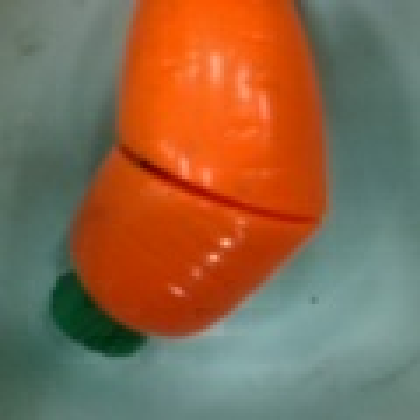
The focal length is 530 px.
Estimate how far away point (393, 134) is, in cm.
10.6
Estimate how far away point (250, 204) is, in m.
0.075
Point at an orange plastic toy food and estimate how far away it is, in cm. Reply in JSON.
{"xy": [215, 176], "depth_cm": 7.4}
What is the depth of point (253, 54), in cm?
7.5
